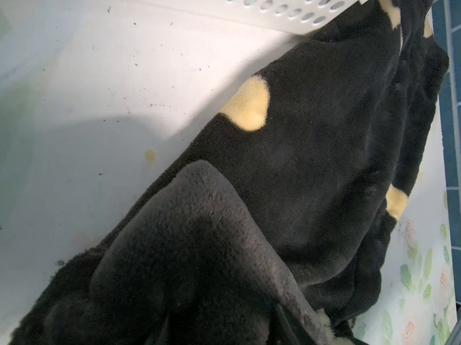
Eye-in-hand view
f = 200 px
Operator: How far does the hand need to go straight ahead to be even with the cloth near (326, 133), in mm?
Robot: 100 millimeters in the pointing direction.
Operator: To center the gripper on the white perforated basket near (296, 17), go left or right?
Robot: Right, that's it.
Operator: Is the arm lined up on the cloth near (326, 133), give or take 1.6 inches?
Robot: nope
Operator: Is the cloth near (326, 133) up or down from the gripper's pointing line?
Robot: To aim directly at the cloth near (326, 133), the end effector must shift, in its own frame, up.
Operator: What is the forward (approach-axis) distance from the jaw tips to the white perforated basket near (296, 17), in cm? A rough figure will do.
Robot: Looks like 12 centimeters.
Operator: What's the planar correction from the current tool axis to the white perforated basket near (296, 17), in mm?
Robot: You'd move 51 millimeters to the right and 124 millimeters up.
